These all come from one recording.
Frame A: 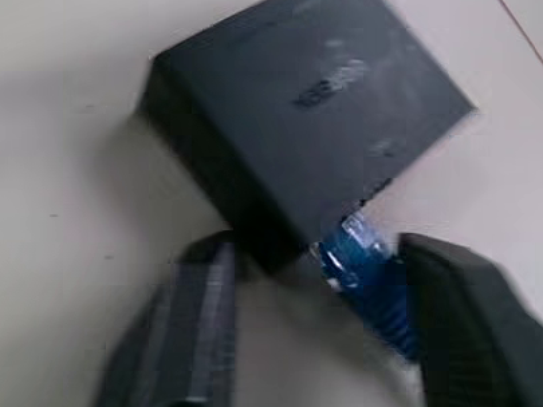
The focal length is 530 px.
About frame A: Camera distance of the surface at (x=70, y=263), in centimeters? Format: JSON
{"result_cm": 9.2}

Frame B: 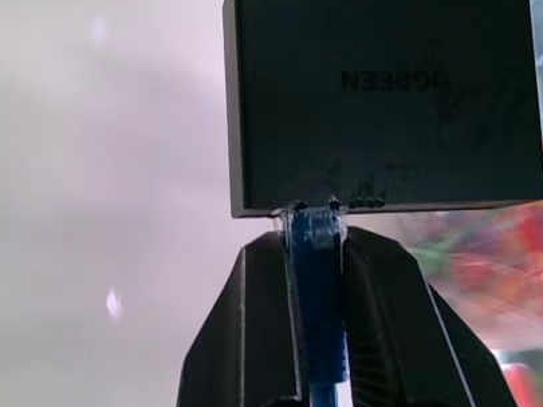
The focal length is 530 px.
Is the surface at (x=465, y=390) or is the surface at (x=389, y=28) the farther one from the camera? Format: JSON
{"result": "surface at (x=389, y=28)"}

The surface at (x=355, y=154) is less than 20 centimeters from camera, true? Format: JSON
{"result": true}

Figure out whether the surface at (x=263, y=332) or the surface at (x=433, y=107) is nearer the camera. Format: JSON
{"result": "surface at (x=263, y=332)"}

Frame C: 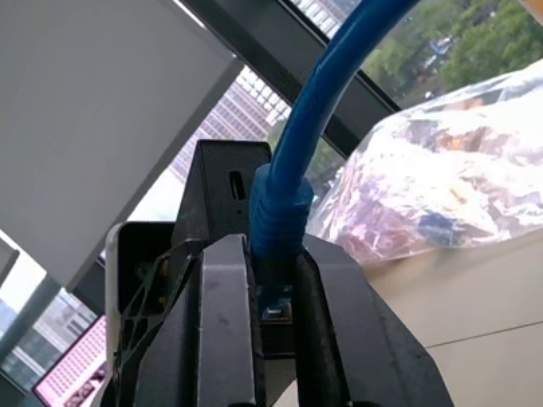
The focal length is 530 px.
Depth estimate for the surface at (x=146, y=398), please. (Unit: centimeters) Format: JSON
{"result_cm": 6.0}

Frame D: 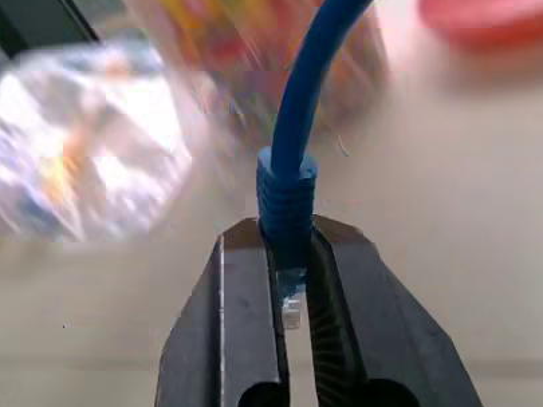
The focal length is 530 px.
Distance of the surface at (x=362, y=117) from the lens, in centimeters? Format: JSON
{"result_cm": 36.5}

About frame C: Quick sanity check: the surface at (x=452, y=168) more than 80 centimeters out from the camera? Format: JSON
{"result": false}

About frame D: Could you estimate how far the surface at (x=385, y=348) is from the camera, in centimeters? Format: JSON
{"result_cm": 6.4}

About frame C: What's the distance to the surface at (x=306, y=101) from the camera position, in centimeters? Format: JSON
{"result_cm": 7.6}

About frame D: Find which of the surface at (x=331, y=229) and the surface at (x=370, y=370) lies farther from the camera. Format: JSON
{"result": "surface at (x=331, y=229)"}

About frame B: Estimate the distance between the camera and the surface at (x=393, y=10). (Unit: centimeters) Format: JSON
{"result_cm": 10.0}

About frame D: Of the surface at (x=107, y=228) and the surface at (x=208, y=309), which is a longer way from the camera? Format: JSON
{"result": "surface at (x=107, y=228)"}

